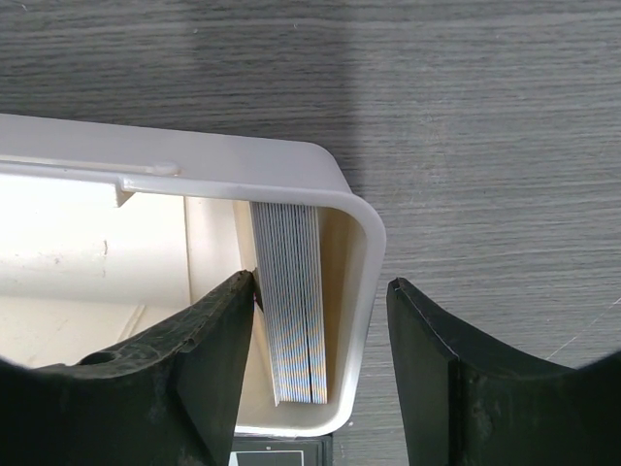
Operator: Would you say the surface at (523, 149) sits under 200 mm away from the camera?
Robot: yes
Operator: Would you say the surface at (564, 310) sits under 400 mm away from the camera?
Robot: yes
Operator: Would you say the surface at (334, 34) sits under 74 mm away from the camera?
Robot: no
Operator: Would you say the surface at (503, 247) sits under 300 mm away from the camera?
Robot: yes
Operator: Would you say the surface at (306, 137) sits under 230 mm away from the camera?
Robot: yes
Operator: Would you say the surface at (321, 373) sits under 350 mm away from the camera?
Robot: yes
